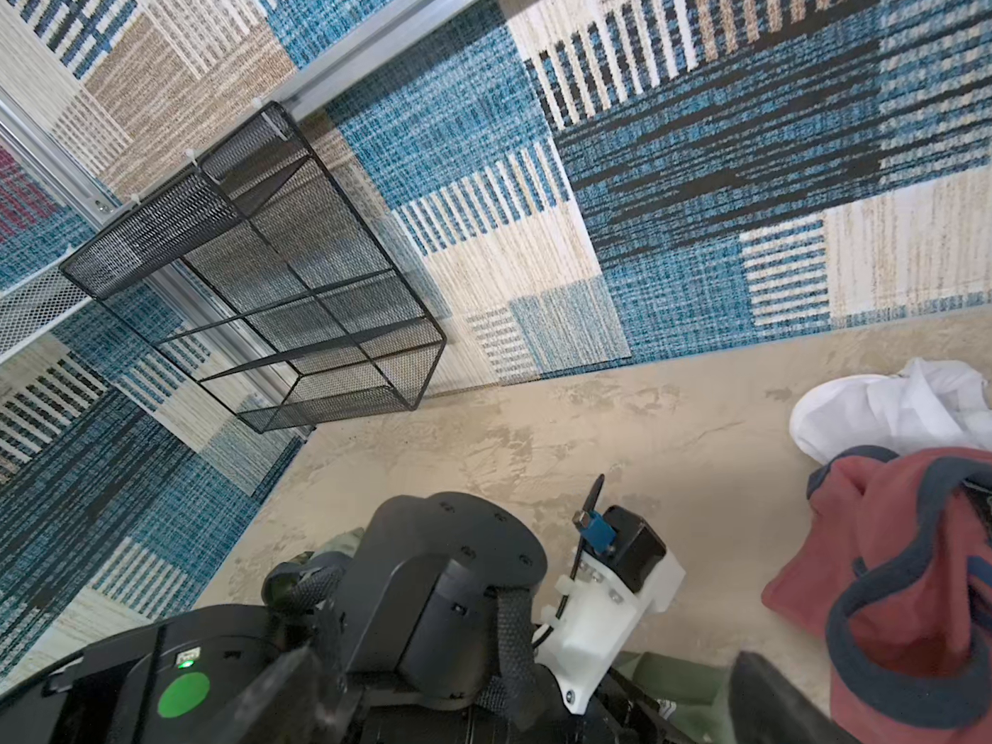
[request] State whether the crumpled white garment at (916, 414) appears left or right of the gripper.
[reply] Pretty sure it's right.
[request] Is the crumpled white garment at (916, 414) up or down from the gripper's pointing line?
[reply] Shift down.
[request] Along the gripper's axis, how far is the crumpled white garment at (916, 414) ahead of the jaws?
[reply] Estimated 9.3 inches.
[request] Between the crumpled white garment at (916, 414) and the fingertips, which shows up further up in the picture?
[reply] The crumpled white garment at (916, 414) is further up in the picture.
